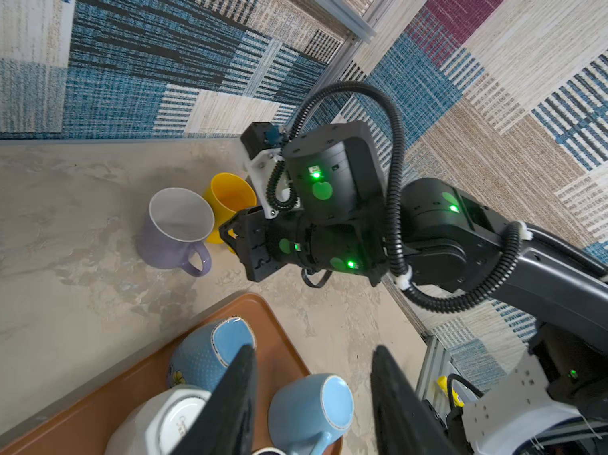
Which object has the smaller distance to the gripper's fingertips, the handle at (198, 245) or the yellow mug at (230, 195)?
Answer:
handle
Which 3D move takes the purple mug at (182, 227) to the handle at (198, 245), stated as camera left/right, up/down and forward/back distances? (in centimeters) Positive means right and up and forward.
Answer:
5.8, -1.9, -6.9
